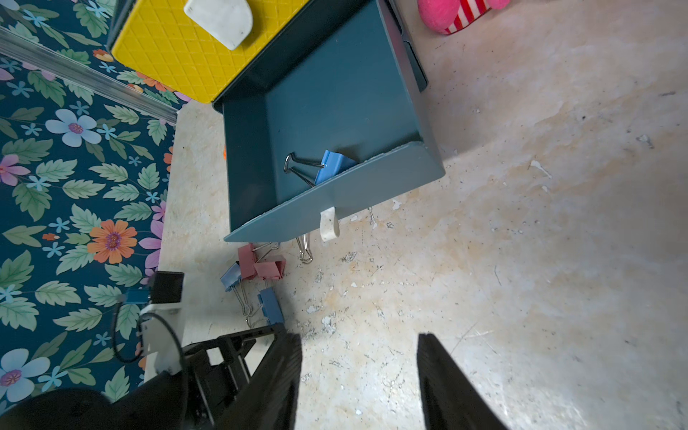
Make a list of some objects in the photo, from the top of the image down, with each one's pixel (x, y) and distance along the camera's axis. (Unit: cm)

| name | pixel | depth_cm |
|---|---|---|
| teal drawer box | [343, 77] | 22.6 |
| blue binder clip | [332, 163] | 20.0 |

